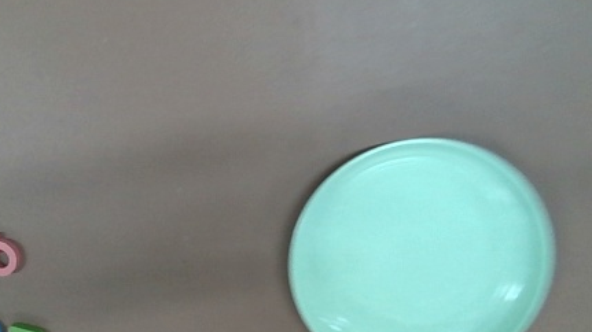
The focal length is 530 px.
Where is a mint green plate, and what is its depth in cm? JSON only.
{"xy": [422, 253], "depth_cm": 43.1}
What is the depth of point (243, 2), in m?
0.403
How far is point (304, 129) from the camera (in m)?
0.421
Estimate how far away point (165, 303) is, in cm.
46.6
